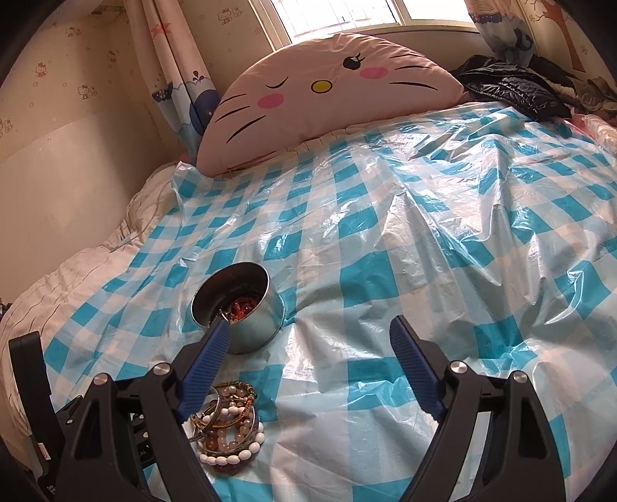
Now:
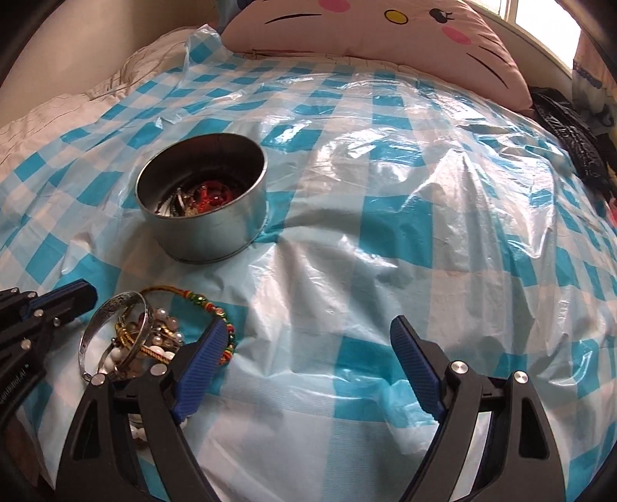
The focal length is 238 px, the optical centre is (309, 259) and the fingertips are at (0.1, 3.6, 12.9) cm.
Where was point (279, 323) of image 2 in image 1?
[305, 367]
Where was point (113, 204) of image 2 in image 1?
[174, 331]
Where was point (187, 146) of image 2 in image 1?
[214, 280]
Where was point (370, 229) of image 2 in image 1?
[347, 290]
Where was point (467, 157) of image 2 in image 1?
[409, 194]
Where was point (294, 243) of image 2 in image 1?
[304, 318]
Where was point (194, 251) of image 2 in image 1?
[245, 345]
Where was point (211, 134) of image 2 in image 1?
[227, 267]
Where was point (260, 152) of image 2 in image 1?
[262, 269]
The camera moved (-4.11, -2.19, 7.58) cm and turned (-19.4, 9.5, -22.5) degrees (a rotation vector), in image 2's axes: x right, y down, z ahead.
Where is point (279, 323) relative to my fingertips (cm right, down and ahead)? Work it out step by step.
Match in image 1: (305, 367)
Lens distortion: too large to triangulate
Estimated depth ≈ 13.0 cm
Right of the camera = (x - centre x) * depth / focal length = (279 - 309) * 13.0 / 238 = -1.6 cm
Down from the camera = (y - centre y) * depth / focal length = (323 - 259) * 13.0 / 238 = 3.5 cm
Offset = (right, down, depth) - fingertips = (-1.6, 3.5, 13.0) - (0.1, 3.6, 12.9) = (-1.7, -0.1, 0.1) cm
Between the fingers? yes
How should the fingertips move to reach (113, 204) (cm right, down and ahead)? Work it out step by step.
Match in image 1: (174, 331)
Lens distortion: too large to triangulate
Estimated depth ≈ 16.8 cm
Right of the camera ≈ -19.2 cm
Down from the camera ≈ -5.3 cm
Offset = (right, down, depth) - fingertips = (-19.2, -5.3, 16.8) - (0.1, 3.6, 12.9) = (-19.3, -8.9, 3.9) cm
Between the fingers? no
